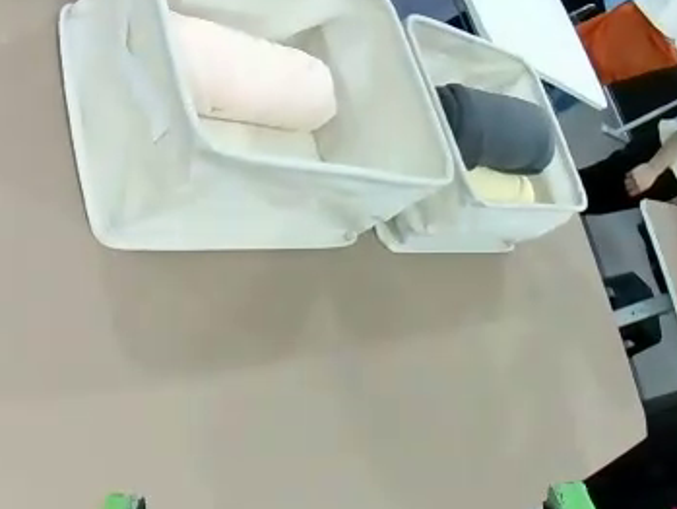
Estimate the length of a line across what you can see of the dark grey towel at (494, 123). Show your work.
True size: about 7.8 cm
Opposite edges: (489, 168), (498, 95)
Apparent size = sqrt((498 - 489)^2 + (168 - 95)^2) = 74 px
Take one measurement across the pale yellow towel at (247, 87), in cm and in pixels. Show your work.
True size: about 7.4 cm
Opposite edges: (240, 122), (259, 38)
Apparent size = sqrt((259 - 240)^2 + (122 - 38)^2) = 86 px
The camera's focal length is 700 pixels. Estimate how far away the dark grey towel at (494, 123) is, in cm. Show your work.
Depth = focal length * true size / apparent size = 700 * 7.8 / 74 = 73.8 cm
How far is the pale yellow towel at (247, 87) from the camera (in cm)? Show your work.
Depth = focal length * true size / apparent size = 700 * 7.4 / 86 = 60.2 cm
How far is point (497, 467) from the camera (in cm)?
73.1
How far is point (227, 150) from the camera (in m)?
0.409
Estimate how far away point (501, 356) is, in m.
0.805
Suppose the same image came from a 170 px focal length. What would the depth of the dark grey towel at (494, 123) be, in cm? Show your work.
Depth = focal length * true size / apparent size = 170 * 7.8 / 74 = 17.9 cm
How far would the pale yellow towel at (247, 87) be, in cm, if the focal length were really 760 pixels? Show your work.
Depth = focal length * true size / apparent size = 760 * 7.4 / 86 = 65.4 cm
